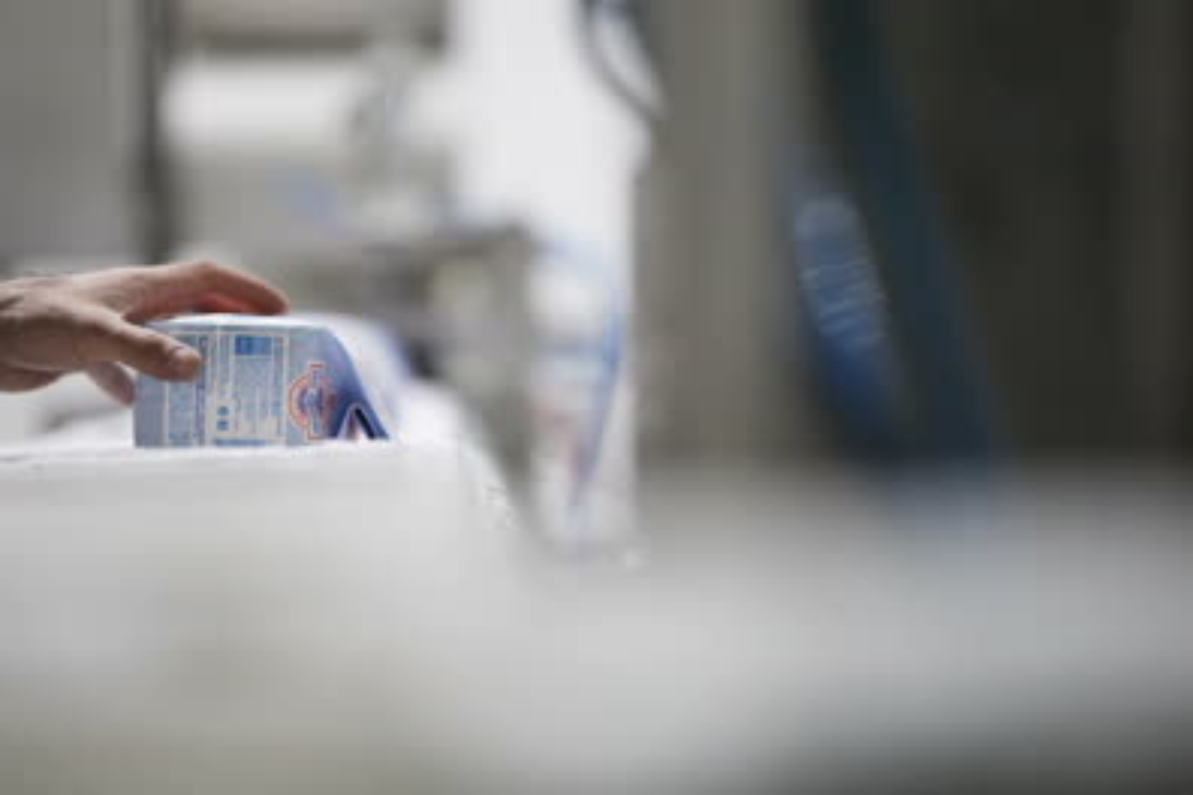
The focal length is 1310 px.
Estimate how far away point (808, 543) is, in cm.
45.6
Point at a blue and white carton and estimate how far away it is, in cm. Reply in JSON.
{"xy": [257, 386], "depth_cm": 72.5}
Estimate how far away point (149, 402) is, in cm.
73.3
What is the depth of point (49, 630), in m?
0.451
